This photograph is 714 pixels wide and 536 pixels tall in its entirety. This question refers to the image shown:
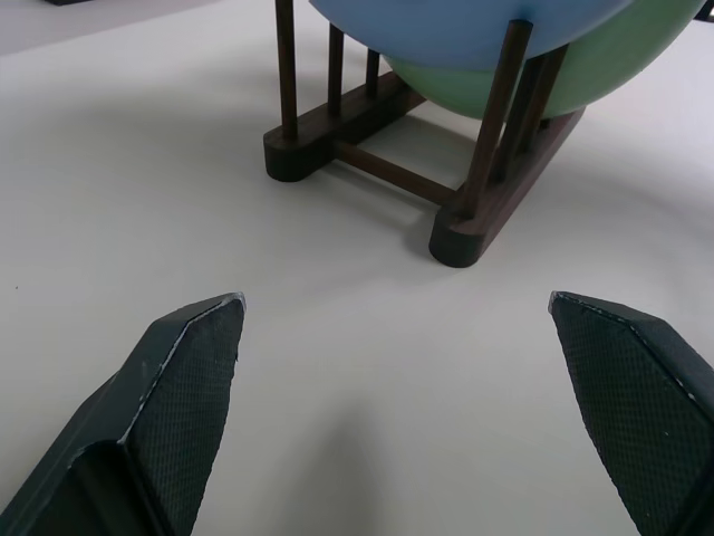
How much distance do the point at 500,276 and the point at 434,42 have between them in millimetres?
103

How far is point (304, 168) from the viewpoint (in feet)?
0.788

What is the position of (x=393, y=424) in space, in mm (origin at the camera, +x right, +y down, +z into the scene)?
(11, 50, 140)

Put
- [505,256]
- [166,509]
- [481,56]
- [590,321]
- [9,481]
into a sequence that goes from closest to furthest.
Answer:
1. [166,509]
2. [590,321]
3. [9,481]
4. [481,56]
5. [505,256]

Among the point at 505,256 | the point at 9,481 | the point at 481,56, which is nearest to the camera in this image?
the point at 9,481

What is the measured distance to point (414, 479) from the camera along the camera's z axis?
0.419ft

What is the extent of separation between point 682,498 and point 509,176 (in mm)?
178

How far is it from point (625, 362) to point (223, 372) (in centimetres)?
7.4

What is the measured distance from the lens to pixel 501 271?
20.2cm

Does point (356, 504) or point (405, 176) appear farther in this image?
point (405, 176)

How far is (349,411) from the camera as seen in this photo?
0.464ft

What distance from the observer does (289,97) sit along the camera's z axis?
0.226m

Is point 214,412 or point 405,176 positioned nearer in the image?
point 214,412

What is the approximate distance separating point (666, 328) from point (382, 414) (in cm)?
8.9

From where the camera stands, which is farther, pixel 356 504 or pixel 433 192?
pixel 433 192

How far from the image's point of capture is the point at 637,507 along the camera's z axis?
71mm

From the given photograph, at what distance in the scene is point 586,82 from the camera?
0.221 meters

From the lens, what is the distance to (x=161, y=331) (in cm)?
7.4

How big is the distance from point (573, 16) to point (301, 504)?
17.8 cm

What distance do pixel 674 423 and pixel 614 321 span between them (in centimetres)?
2.0

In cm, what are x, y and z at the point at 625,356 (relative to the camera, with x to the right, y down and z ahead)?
(4.6, 1.5, 7.5)

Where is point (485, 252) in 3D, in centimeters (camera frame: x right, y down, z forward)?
(6.1, -0.8, 21.1)

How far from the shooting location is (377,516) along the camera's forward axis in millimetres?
120
